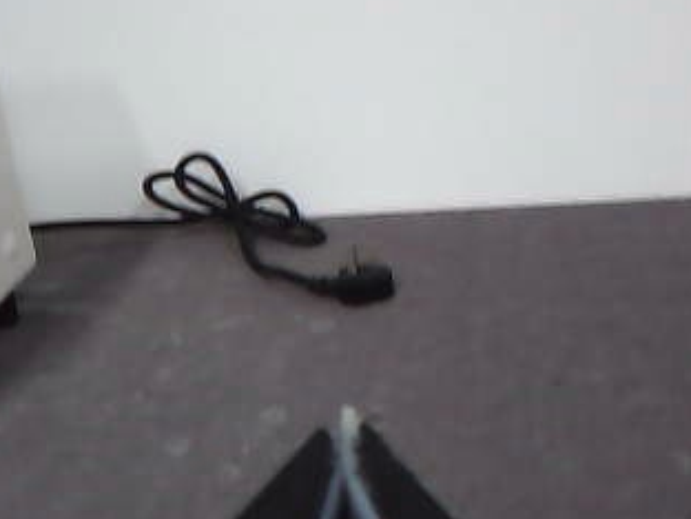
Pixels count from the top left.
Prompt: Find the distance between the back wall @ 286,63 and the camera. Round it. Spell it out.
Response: seventy-six centimetres

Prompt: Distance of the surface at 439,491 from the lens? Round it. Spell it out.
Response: forty-five centimetres

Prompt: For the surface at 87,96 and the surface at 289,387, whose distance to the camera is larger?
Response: the surface at 87,96

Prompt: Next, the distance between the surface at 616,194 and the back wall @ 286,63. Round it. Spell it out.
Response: twenty-eight centimetres

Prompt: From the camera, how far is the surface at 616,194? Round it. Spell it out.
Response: seventy-eight centimetres

